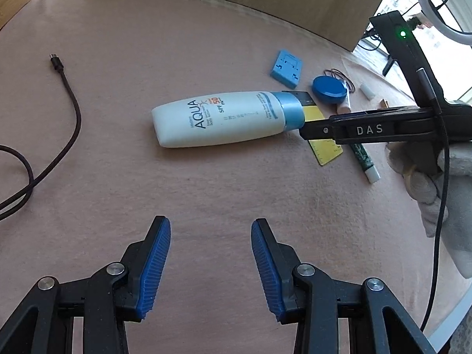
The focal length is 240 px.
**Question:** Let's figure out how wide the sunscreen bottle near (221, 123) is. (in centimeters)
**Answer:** 4.3cm

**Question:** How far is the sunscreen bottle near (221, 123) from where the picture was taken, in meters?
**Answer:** 0.186m

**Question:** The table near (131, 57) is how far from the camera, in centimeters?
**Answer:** 21.8cm

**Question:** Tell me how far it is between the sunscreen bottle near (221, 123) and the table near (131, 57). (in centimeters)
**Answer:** 12.0cm

